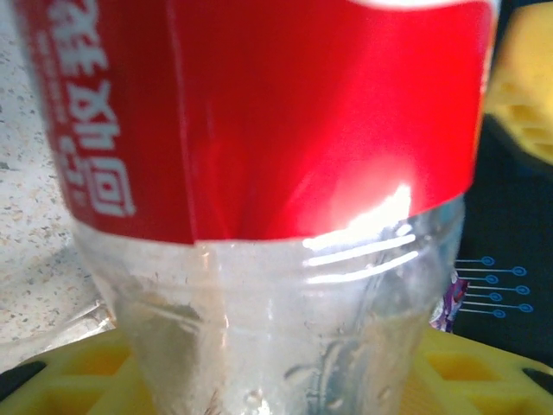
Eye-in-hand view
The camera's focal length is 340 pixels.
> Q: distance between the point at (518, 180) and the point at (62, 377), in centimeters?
53.7 cm
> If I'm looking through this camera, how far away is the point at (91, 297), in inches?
7.2 in
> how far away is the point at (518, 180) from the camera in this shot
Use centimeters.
44.8 cm
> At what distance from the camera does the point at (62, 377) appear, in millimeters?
59 mm
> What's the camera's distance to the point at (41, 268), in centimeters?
16.8 cm
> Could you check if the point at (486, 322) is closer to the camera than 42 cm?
nope
